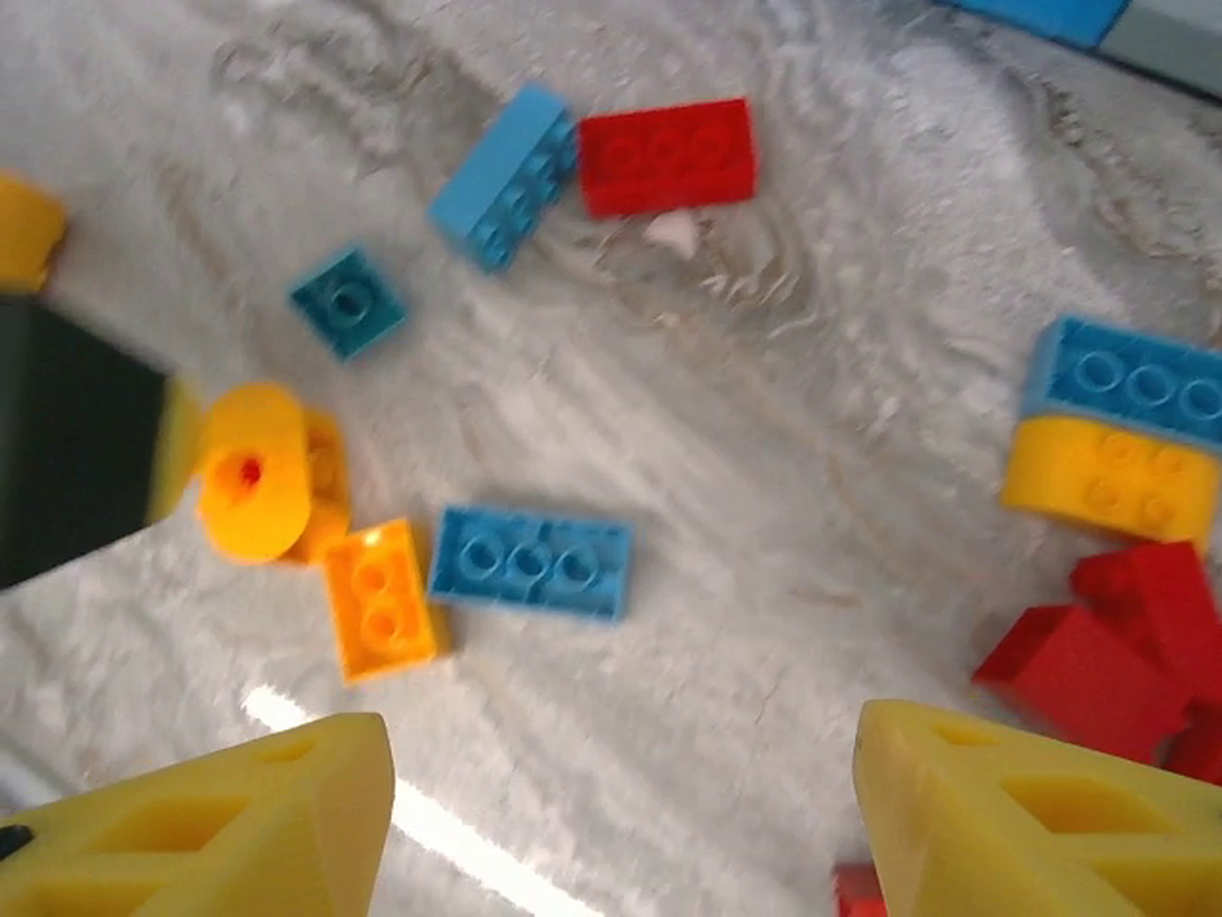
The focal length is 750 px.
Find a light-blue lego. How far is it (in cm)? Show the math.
Location: (1156, 386)
Opposite edges: (1121, 425), (1140, 333)
Span in the image = √((1140 - 1121)² + (425 - 333)²) = 94 px
Real span ≈ 3.1 cm
Depth = focal length × real span / span in the image = 750 × 3.1 / 94 = 24.7 cm
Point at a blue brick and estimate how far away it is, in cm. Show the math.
Location: (516, 172)
Opposite edges: (459, 249), (564, 108)
Span in the image = √((564 - 459)² + (249 - 108)²) = 176 px
Real span ≈ 6.4 cm
Depth = focal length × real span / span in the image = 750 × 6.4 / 176 = 27.3 cm
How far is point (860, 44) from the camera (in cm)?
29.8
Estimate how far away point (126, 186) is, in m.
0.32
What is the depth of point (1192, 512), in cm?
22.9
